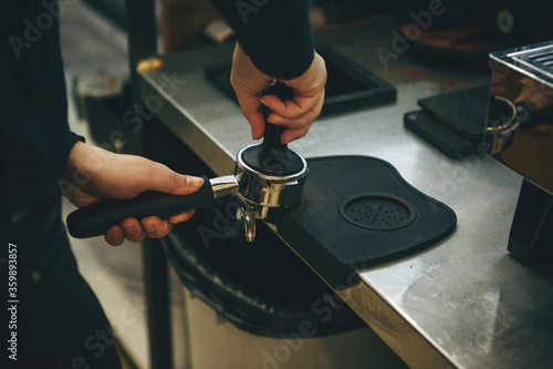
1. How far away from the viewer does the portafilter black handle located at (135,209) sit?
Maybe 74.6cm.
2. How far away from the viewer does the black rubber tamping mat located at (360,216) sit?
Maybe 78.0cm.
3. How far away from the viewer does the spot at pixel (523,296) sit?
Maybe 70.8cm.
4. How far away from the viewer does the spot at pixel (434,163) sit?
Maybe 86.8cm.
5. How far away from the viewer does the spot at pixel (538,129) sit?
Maybe 68.9cm.
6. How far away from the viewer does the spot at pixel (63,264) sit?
Maybe 78.6cm.
